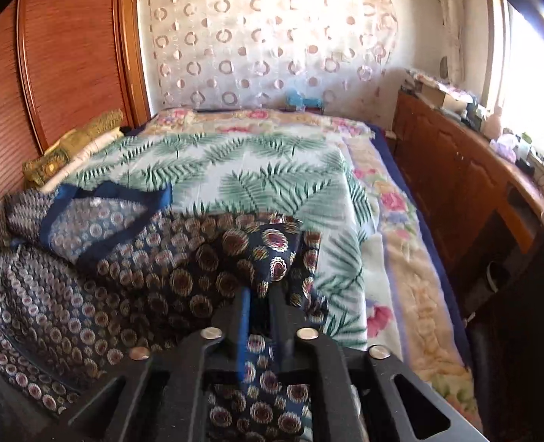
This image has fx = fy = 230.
- the leaf-print sheet at [252, 171] vs the floral blanket at [412, 273], which is further away
[A] the leaf-print sheet [B] the floral blanket
- [B] the floral blanket
- Find which of the spot at [349, 118] and the spot at [422, 82] lies farther from the camera.
[A] the spot at [349, 118] [B] the spot at [422, 82]
- [A] the spot at [349, 118]
- How far off is the spot at [271, 255] from whoever took this picture?
[A] 7.6 cm [B] 4.8 cm [C] 3.0 cm [D] 12.0 cm
- [D] 12.0 cm
- What's farther from the viewpoint: the spot at [383, 87] or the spot at [91, 108]?
[A] the spot at [383, 87] [B] the spot at [91, 108]
- [A] the spot at [383, 87]
- Need depth of the spot at [196, 102] from the camera.
[A] 123.3 cm [B] 201.3 cm [C] 75.6 cm [D] 46.3 cm
- [B] 201.3 cm
- What is the direct line distance between the leaf-print sheet at [252, 171] and the floral blanket at [412, 273]?
[A] 79.9 cm [B] 48.0 cm [C] 28.9 cm [D] 17.3 cm
- [B] 48.0 cm
